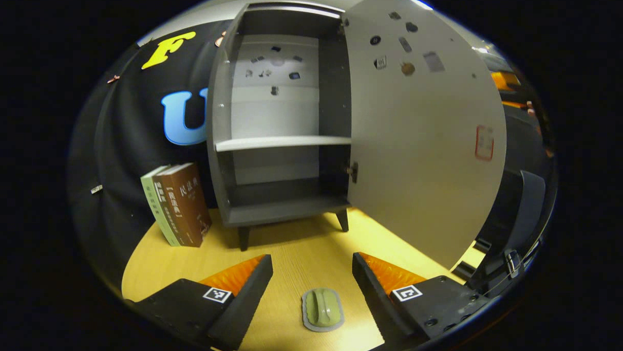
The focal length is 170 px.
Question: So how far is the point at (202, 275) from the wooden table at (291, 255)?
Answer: 26.4 cm

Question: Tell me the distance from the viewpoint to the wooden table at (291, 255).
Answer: 39.9 cm

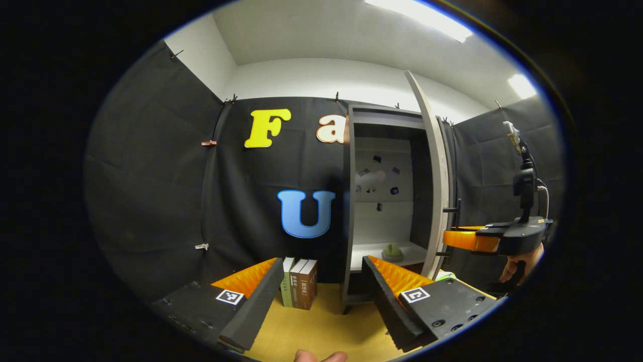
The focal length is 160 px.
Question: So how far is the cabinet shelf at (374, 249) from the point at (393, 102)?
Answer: 122.4 cm

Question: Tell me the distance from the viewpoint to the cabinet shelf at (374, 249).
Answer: 64.4 cm

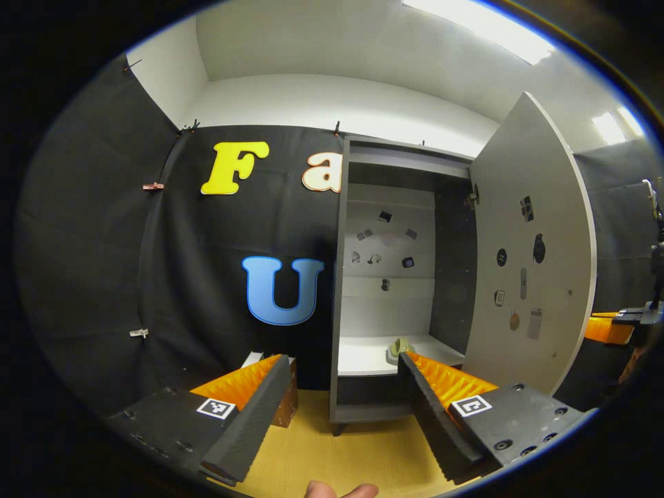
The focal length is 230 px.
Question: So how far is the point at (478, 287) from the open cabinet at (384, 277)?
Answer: 34.5 cm

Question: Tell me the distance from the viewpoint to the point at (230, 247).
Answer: 82.1 cm

